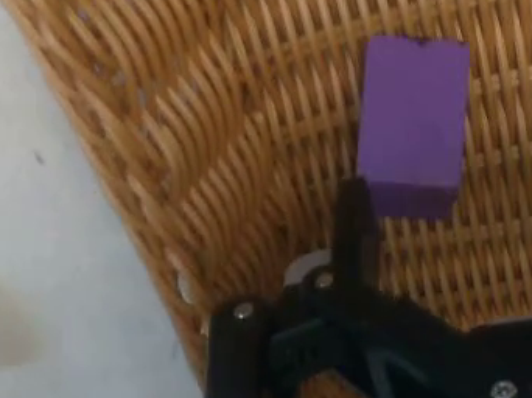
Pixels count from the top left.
- For the basket near (x=196, y=42) to reach the purple block near (x=414, y=111), which vertical direction in the image does it need to move?
- down
- To reach the basket near (x=196, y=42), which way would the purple block near (x=414, y=111) need to slide across the image, right or left?
- left
- Is the purple block near (x=414, y=111) too wide to fit between the fingers when they open to 1.6 in? True or false?
- false
